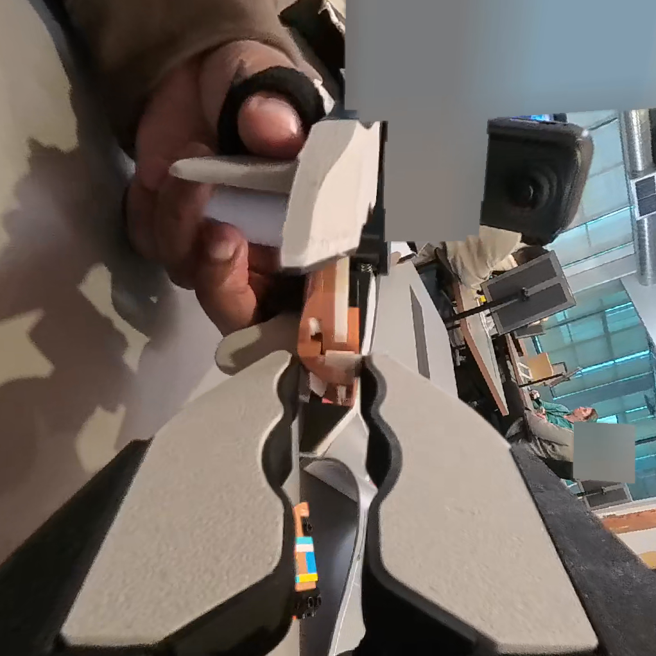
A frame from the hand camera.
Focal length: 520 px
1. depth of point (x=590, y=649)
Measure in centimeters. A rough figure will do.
The camera is 6 cm from point (x=590, y=649).
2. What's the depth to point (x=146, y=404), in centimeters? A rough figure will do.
The camera is 22 cm from point (x=146, y=404).
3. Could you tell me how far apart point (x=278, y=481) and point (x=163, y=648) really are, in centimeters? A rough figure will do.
Straight line: 5 cm.
